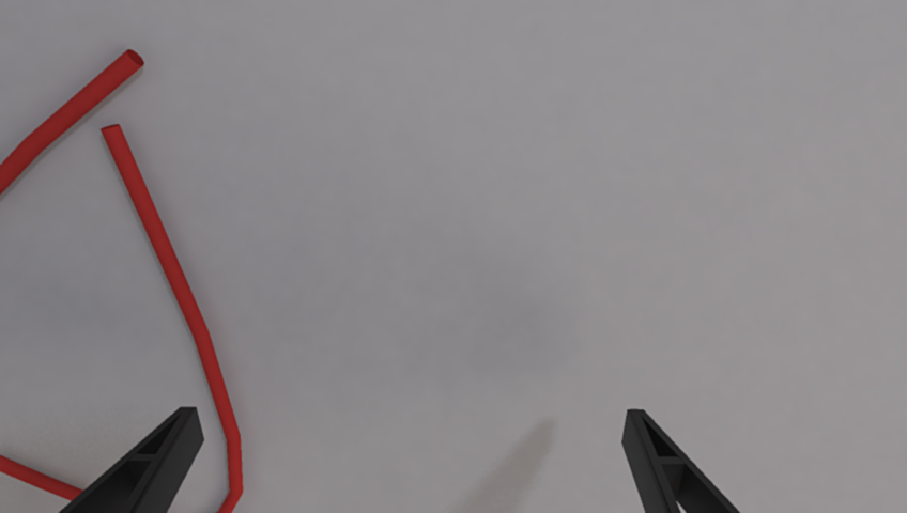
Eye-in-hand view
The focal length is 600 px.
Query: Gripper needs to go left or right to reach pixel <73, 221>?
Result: left
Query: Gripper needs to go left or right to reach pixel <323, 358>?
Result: left
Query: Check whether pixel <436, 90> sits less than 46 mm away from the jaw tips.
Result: no
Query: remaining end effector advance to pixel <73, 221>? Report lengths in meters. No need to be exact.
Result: about 0.02 m
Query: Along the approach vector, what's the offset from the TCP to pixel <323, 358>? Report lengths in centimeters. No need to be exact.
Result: about 2 cm
